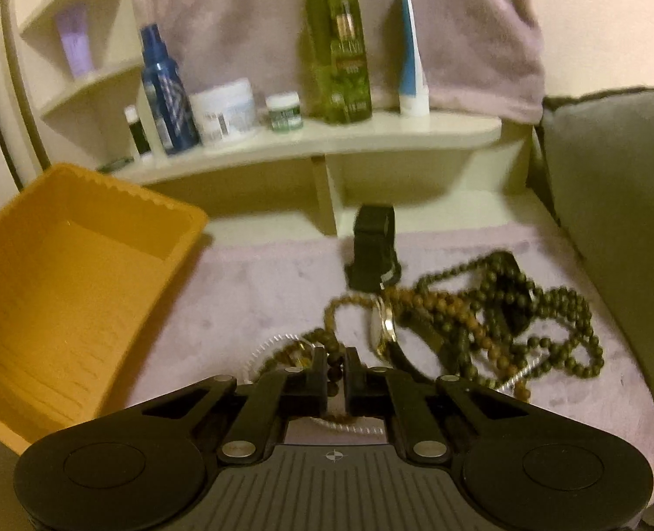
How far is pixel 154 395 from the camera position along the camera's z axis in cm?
19.2

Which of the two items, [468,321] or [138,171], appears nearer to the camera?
[468,321]

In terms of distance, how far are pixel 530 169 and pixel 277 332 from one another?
337mm

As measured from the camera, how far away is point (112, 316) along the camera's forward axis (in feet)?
0.805

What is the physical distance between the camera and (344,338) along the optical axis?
0.209 meters

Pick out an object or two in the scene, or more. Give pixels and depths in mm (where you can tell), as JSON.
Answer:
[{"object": "gold-faced watch", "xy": [383, 327], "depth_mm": 183}, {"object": "white pearl strand", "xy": [269, 344]}, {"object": "mauve cloth", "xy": [256, 290], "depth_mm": 257}, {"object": "black watch", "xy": [374, 248], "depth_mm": 227}]

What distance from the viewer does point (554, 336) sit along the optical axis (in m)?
0.177

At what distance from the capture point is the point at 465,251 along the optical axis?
0.256m

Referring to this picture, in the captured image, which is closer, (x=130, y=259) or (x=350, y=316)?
(x=350, y=316)

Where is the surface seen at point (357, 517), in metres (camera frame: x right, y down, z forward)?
(0.004, 0.037, 0.038)

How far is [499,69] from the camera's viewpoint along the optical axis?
0.239 meters

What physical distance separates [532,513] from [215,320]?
0.238 meters

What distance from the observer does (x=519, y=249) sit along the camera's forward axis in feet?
0.807

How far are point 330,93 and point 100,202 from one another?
0.246m

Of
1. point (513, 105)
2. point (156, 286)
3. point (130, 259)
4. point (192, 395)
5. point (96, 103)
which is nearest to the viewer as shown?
point (192, 395)

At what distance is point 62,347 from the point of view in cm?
20.4

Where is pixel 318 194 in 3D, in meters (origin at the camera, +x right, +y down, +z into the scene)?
(-0.007, -0.063, 0.284)

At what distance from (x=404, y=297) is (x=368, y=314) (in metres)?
0.029
